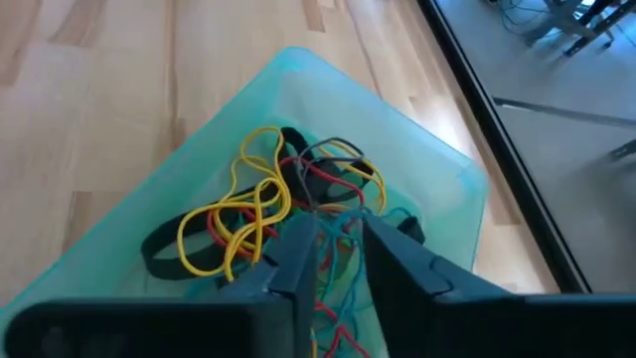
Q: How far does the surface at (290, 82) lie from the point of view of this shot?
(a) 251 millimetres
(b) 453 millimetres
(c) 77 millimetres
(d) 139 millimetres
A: (a)
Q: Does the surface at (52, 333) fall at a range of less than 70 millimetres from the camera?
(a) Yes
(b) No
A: (a)
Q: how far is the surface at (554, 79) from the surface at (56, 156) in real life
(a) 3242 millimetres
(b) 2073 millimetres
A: (a)
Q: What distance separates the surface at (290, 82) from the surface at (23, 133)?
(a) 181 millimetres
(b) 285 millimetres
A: (a)
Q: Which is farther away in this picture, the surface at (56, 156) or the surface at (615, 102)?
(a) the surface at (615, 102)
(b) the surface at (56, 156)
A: (a)
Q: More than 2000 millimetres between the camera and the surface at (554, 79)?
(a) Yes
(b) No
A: (a)
